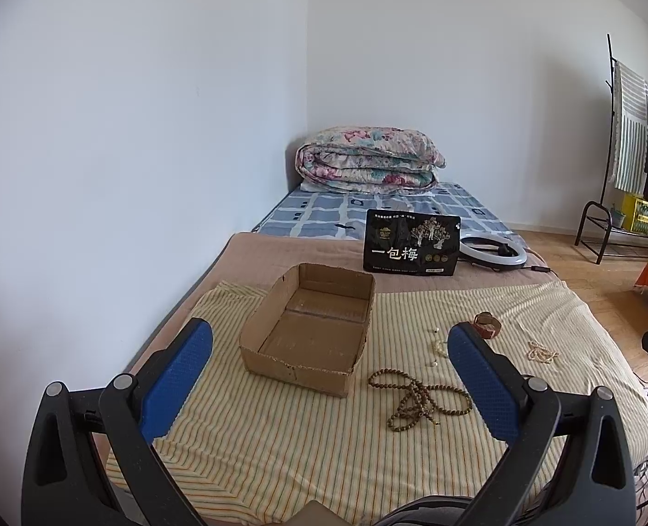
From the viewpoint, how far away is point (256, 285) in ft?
2.036

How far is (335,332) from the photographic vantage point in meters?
0.487

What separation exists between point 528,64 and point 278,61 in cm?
170.9

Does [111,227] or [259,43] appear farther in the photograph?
[259,43]

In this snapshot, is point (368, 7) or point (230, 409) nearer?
point (230, 409)

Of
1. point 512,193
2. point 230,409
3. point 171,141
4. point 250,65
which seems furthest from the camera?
point 512,193

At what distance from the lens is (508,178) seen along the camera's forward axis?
1636 mm

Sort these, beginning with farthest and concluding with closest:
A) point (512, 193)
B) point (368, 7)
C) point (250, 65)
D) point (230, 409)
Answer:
point (512, 193), point (368, 7), point (250, 65), point (230, 409)

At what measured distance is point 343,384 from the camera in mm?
351

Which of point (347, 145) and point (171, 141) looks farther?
point (347, 145)

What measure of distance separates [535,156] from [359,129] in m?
1.372

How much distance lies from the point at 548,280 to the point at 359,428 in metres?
0.660

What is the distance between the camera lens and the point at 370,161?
129.9 centimetres

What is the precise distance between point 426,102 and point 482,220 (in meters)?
0.932

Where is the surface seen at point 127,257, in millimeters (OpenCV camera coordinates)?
(-335, -4, 402)

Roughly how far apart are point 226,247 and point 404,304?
509mm

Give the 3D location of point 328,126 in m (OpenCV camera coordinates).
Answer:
(0.025, -0.869, 1.665)

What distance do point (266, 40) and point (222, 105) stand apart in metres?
0.464

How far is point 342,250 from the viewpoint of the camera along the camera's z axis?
77.9 centimetres

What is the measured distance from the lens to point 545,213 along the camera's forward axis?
169.0 centimetres

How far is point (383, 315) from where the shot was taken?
1.751 ft

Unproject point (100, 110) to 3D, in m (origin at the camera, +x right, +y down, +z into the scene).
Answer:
(-0.334, -0.215, 0.274)

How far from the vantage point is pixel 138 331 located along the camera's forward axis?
0.433 meters
